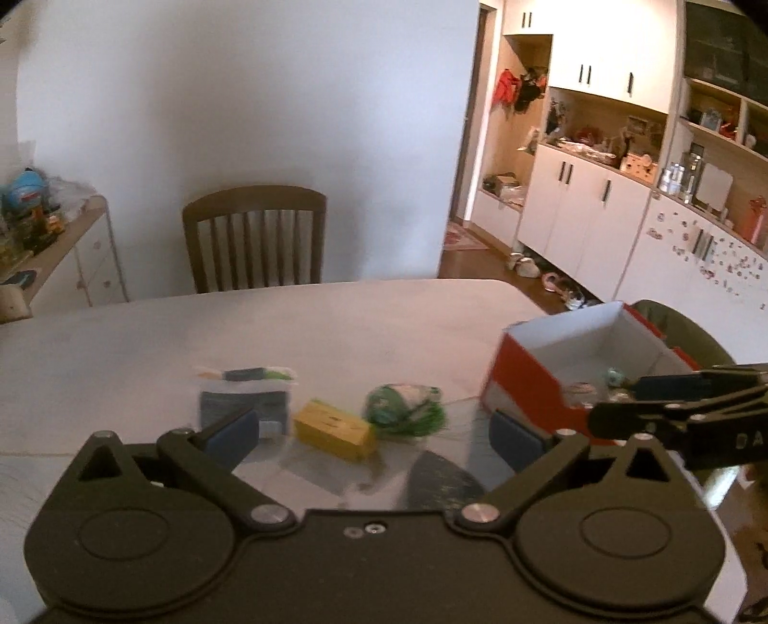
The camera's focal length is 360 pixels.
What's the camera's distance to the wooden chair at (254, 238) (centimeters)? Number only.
100.8
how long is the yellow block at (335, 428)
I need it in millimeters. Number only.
88
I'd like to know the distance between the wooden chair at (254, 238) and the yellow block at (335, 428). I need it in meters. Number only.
0.832
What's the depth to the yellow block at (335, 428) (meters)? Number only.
0.337
